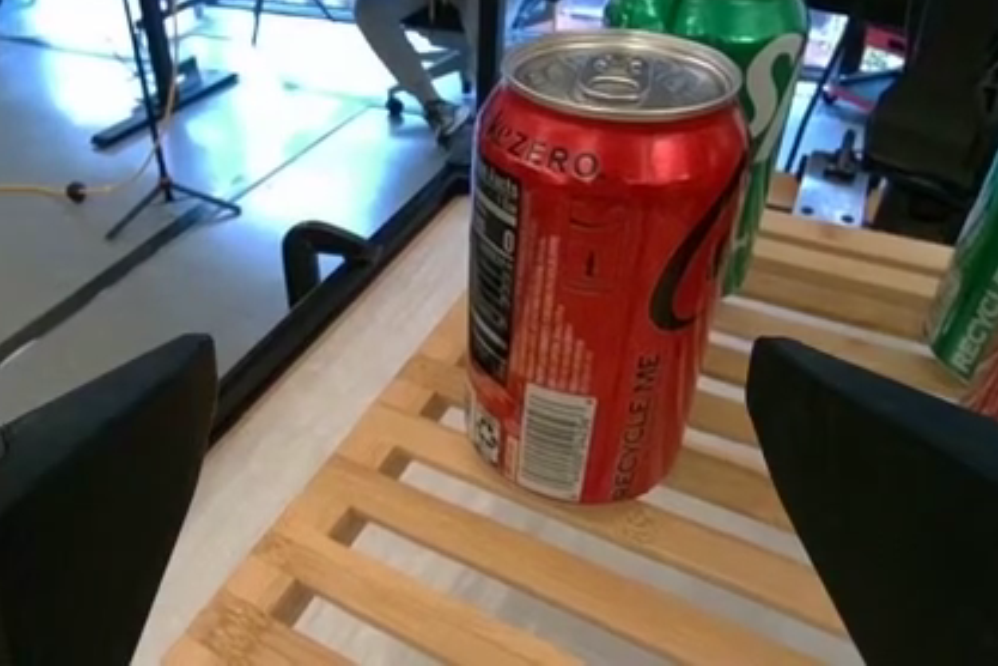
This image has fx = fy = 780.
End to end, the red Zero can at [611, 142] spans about 126 millimetres.
